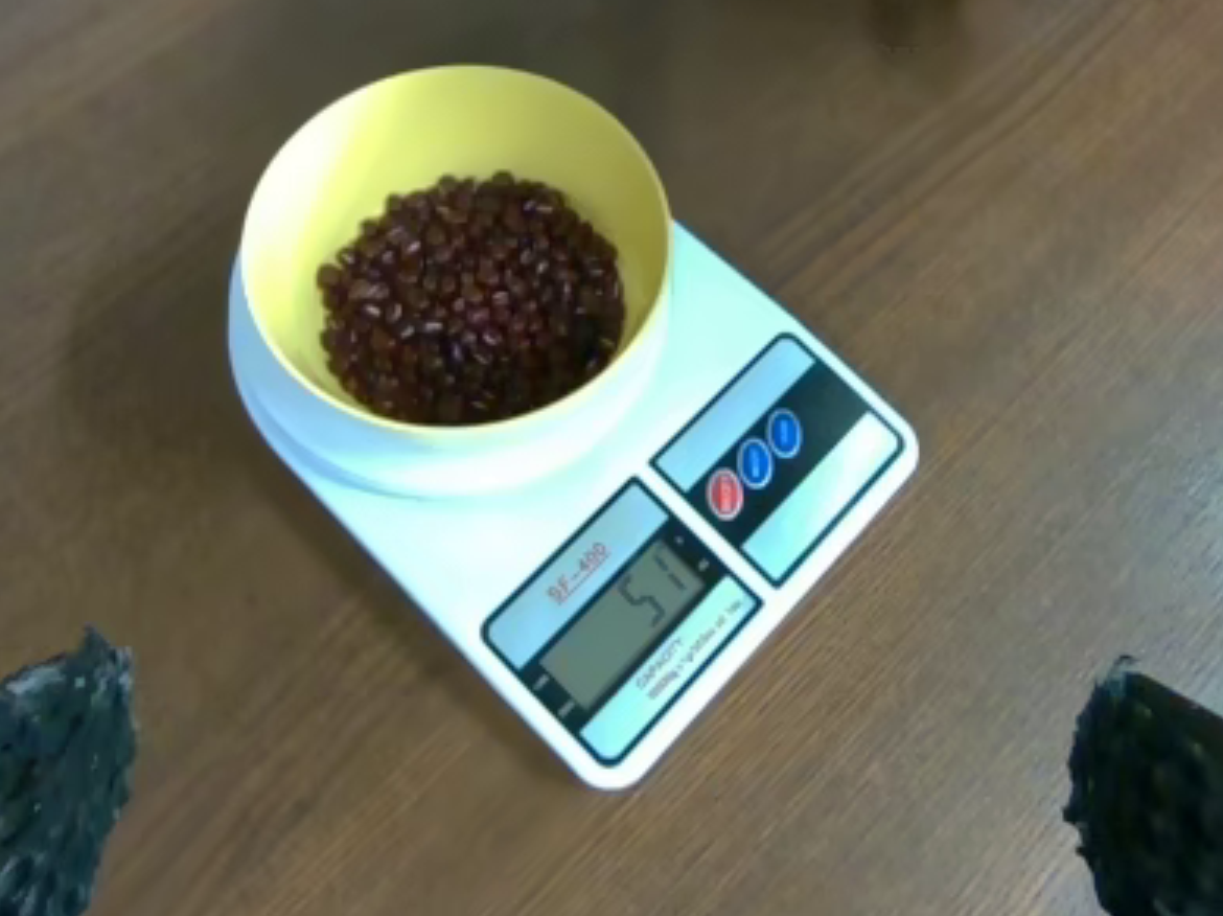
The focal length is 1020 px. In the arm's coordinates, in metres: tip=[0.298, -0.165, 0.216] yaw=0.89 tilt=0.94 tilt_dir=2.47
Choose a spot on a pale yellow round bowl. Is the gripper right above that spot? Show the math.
Pale yellow round bowl: pixel (446, 120)
Going straight down, the gripper lands at: (616, 833)
Gap right in the image ≈ -0.055 m
Gap up in the image ≈ 0.201 m
Image right, in the arm's axes = (cos(yaw), sin(yaw)) = (cos(0.89), sin(0.89)) = (0.629, 0.777)
Image up, in the arm's axes = (-sin(yaw), cos(yaw)) = (-0.777, 0.629)
Move = gap right * image right + gap up * image up = -0.055 * (0.629, 0.777) + 0.201 * (-0.777, 0.629) = (-0.191, 0.084) m
New position = tip + move = (0.298, -0.165) + (-0.191, 0.084) = (0.107, -0.081) m
Distance to move = sqrt((-0.191)^2 + 0.084^2) = 0.209 m
Lined up (within 0.02 m)? 0.209 >= 0.02, so no
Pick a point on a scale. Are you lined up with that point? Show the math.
Scale: pixel (606, 578)
Going straight down, the gripper lands at: (616, 833)
Gap right in the image ≈ -0.004 m
Gap up in the image ≈ 0.070 m
Image right, in the arm's axes = (cos(yaw), sin(yaw)) = (cos(0.89), sin(0.89)) = (0.629, 0.777)
Image up, in the arm's axes = (-sin(yaw), cos(yaw)) = (-0.777, 0.629)
Move = gap right * image right + gap up * image up = -0.004 * (0.629, 0.777) + 0.070 * (-0.777, 0.629) = (-0.057, 0.041) m
New position = tip + move = (0.298, -0.165) + (-0.057, 0.041) = (0.241, -0.124) m
Distance to move = sqrt((-0.057)^2 + 0.041^2) = 0.070 m
Lined up (within 0.02 m)? 0.070 >= 0.02, so no
